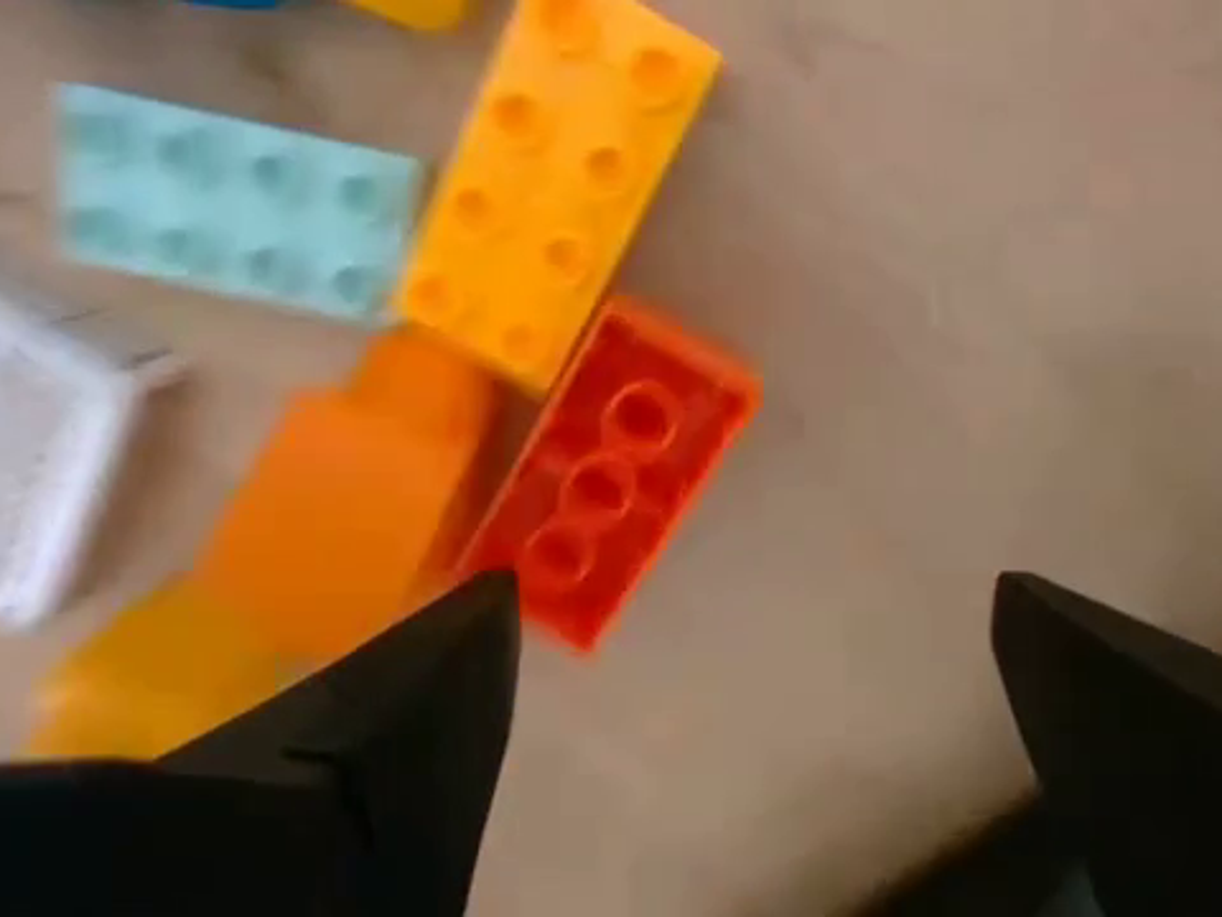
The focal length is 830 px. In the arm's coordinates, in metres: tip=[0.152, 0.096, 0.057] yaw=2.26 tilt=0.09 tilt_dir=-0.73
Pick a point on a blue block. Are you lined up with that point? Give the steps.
Blue block: pixel (227, 205)
Where the gripper would land: (769, 454)
Error right in the picture ≈ -0.098 m
Error up in the picture ≈ 0.046 m
Picture right, in the arm's axes = (cos(yaw), sin(yaw)) = (cos(2.26), sin(2.26)) = (-0.636, 0.772)
Picture up, in the arm's axes = (-sin(yaw), cos(yaw)) = (-0.772, -0.636)
Move = error right × picture right + error up × picture up = -0.098 × (-0.636, 0.772) + 0.046 × (-0.772, -0.636) = (0.027, -0.105) m
New position = tip + move = (0.152, 0.096) + (0.027, -0.105) = (0.179, -0.009) m
Length of the move = √(0.027² + (-0.105)²) = 0.108 m
Lined up (within 0.02 m)? 0.108 ≥ 0.02, so no
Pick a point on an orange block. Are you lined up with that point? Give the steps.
Orange block: pixel (322, 548)
Where the gripper would land: (769, 454)
Error right in the picture ≈ -0.075 m
Error up in the picture ≈ -0.007 m
Picture right, in the arm's axes = (cos(yaw), sin(yaw)) = (cos(2.26), sin(2.26)) = (-0.636, 0.772)
Picture up, in the arm's axes = (-sin(yaw), cos(yaw)) = (-0.772, -0.636)
Move = error right × picture right + error up × picture up = -0.075 × (-0.636, 0.772) + (-0.007) × (-0.772, -0.636) = (0.053, -0.053) m
New position = tip + move = (0.152, 0.096) + (0.053, -0.053) = (0.205, 0.043) m
Length of the move = √(0.053² + (-0.053)²) = 0.075 m
Lined up (within 0.02 m)? 0.075 ≥ 0.02, so no
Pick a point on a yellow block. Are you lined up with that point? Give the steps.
Yellow block: pixel (599, 72)
Where the gripper would land: (769, 454)
Error right in the picture ≈ -0.028 m
Error up in the picture ≈ 0.067 m
Picture right, in the arm's axes = (cos(yaw), sin(yaw)) = (cos(2.26), sin(2.26)) = (-0.636, 0.772)
Picture up, in the arm's axes = (-sin(yaw), cos(yaw)) = (-0.772, -0.636)
Move = error right × picture right + error up × picture up = -0.028 × (-0.636, 0.772) + 0.067 × (-0.772, -0.636) = (-0.034, -0.064) m
New position = tip + move = (0.152, 0.096) + (-0.034, -0.064) = (0.118, 0.032) m
Length of the move = √((-0.034)² + (-0.064)²) = 0.072 m
Lined up (within 0.02 m)? 0.072 ≥ 0.02, so no
